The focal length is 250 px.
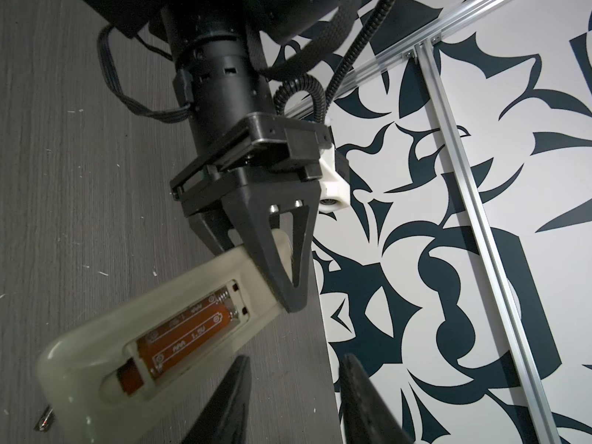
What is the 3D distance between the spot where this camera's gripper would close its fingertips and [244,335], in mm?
50

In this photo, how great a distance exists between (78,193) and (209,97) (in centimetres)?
24.6

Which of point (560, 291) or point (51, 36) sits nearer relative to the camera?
point (51, 36)

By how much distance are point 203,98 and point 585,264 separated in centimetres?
67.7

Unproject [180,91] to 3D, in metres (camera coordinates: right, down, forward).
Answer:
(-0.066, -0.070, 0.144)

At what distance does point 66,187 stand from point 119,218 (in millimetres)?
58

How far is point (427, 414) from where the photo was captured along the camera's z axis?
1.842 feet

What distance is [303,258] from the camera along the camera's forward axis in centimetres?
16.4

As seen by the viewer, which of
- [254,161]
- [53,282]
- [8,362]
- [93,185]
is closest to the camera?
[254,161]

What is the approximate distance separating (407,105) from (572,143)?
1.083 feet

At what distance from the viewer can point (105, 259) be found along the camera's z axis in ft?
0.95

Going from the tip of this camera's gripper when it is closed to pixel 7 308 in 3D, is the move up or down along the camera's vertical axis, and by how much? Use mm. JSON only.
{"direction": "down", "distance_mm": 20}

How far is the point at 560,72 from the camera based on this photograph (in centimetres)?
49.7

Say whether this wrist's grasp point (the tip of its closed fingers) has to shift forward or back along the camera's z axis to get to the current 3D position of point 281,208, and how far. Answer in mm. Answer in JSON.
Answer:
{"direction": "forward", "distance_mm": 50}

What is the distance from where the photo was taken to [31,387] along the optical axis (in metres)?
0.22

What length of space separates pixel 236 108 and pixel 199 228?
0.241 ft

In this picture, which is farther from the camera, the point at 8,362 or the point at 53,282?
the point at 53,282

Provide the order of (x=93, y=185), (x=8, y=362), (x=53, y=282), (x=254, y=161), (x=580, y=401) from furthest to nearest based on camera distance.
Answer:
1. (x=580, y=401)
2. (x=93, y=185)
3. (x=53, y=282)
4. (x=8, y=362)
5. (x=254, y=161)

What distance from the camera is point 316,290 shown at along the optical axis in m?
0.68

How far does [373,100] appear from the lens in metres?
0.70

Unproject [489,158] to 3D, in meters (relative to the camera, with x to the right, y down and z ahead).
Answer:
(0.424, -0.128, 0.542)

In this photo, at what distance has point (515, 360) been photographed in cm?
46.7

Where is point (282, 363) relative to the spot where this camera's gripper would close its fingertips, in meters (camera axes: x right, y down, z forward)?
(-0.026, 0.216, 0.402)

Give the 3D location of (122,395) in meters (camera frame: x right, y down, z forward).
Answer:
(-0.066, 0.062, 0.094)

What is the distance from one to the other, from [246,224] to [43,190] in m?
0.27

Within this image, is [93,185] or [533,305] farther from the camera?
[533,305]

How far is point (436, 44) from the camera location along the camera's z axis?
62.1cm
